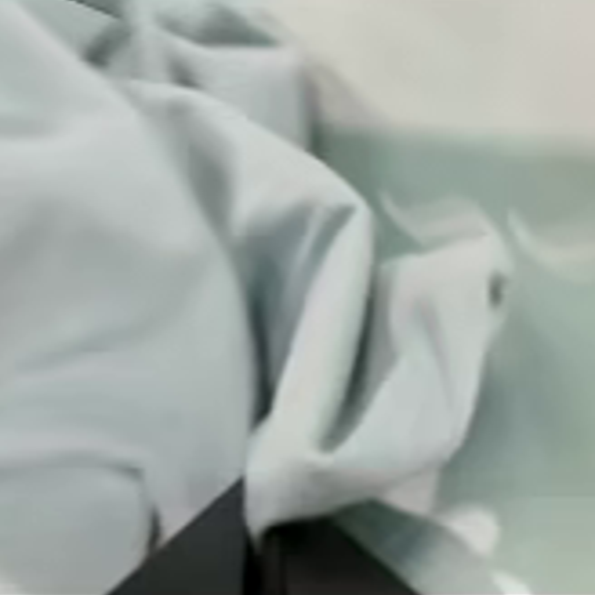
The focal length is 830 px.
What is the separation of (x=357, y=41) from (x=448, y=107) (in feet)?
0.097

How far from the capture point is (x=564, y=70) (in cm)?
17.8

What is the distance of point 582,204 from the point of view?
0.609 ft

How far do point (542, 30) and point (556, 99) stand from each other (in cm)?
1.4

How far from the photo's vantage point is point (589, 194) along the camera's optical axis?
18.4 cm

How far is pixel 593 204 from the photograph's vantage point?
0.184 metres

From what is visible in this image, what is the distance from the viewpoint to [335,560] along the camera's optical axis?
0.142 metres

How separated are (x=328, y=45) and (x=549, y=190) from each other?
0.068m

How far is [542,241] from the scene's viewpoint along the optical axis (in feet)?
0.633

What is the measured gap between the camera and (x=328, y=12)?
0.212m

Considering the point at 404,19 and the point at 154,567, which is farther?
the point at 404,19

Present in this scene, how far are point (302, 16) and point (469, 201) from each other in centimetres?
6.5

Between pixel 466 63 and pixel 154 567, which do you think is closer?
pixel 154 567

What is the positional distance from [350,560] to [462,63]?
0.371ft

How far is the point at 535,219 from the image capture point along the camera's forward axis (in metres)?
0.193

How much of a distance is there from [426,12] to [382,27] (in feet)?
0.042

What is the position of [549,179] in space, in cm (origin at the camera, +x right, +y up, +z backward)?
(5.5, 2.6, -18.8)

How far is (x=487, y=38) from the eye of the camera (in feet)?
0.610

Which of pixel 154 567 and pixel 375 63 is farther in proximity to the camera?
pixel 375 63

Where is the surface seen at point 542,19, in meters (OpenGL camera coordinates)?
(0.050, 0.057, -0.177)

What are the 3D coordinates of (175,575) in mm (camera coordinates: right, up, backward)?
(-20, -46, -135)
